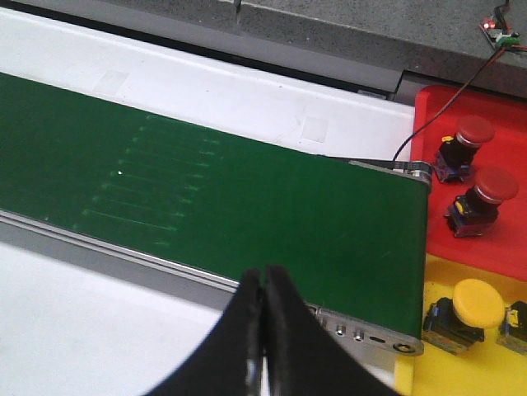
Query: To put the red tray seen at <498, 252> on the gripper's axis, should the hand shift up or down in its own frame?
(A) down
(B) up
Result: (A) down
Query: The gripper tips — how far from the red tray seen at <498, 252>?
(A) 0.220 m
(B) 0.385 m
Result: (B) 0.385 m
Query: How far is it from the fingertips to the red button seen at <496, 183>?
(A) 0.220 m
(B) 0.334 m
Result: (B) 0.334 m
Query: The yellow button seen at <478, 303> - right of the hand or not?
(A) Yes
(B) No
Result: (A) Yes
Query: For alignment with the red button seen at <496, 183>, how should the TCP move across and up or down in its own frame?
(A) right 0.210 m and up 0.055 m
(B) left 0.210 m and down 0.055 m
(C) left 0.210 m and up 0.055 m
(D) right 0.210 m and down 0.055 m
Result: (D) right 0.210 m and down 0.055 m
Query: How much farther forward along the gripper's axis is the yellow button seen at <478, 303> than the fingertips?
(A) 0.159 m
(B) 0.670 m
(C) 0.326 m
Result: (A) 0.159 m
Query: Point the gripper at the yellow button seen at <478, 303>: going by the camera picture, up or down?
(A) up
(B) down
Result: (B) down
